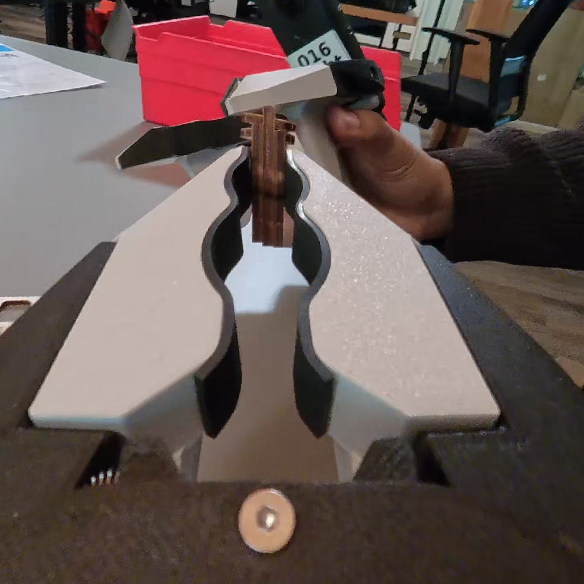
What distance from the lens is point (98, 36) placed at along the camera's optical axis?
3481mm

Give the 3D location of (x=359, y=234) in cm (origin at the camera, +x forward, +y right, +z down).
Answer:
(9.7, 1.4, -1.3)

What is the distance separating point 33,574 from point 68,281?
47 mm

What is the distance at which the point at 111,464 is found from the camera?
0.065 metres

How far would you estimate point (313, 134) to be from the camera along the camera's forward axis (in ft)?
0.646

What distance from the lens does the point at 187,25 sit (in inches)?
21.87

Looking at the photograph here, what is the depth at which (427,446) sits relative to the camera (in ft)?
0.222

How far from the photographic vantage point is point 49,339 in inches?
3.00

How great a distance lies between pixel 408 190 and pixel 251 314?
12.0 centimetres

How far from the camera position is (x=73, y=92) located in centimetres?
55.4

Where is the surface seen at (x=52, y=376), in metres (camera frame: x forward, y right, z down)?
(0.072, -0.035, 0.011)

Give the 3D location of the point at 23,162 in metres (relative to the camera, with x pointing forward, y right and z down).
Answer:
(0.381, -0.229, -0.112)

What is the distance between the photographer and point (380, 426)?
0.072 meters

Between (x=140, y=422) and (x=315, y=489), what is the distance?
0.99 inches

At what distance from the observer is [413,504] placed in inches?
2.27
